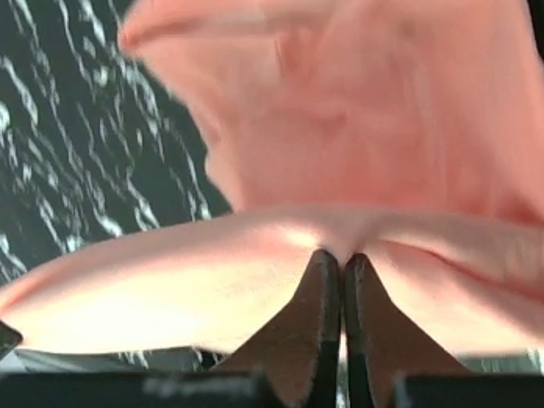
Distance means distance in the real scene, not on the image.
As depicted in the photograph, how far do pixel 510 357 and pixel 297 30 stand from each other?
218 millimetres

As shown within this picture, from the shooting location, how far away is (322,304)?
0.346 feet

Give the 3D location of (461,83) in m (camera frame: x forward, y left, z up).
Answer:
(0.267, -0.086, 0.054)

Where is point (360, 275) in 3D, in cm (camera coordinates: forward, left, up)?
(12.1, -1.8, -1.4)

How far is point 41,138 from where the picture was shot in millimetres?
527

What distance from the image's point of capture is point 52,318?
28.3 centimetres

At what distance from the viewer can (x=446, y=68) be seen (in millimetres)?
269

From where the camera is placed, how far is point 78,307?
26.8 centimetres

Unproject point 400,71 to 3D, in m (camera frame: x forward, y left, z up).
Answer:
(0.284, -0.061, 0.063)

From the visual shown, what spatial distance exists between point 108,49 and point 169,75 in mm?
66

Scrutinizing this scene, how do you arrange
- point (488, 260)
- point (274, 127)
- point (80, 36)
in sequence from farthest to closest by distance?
1. point (80, 36)
2. point (274, 127)
3. point (488, 260)

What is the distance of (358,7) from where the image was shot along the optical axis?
28.0 cm

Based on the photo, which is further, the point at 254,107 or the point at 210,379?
the point at 254,107

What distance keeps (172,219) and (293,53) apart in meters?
0.203

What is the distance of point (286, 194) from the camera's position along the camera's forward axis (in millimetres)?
363

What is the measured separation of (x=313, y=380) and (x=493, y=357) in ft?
1.014

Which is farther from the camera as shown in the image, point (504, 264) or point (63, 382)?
point (504, 264)

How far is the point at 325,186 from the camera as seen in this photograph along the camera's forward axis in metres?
0.343

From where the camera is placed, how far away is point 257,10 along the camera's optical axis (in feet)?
1.036

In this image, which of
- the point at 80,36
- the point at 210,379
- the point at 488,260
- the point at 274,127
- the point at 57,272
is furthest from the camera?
the point at 80,36

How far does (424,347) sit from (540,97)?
19.8 cm

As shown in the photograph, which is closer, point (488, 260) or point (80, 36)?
point (488, 260)

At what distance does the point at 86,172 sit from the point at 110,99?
0.307 ft
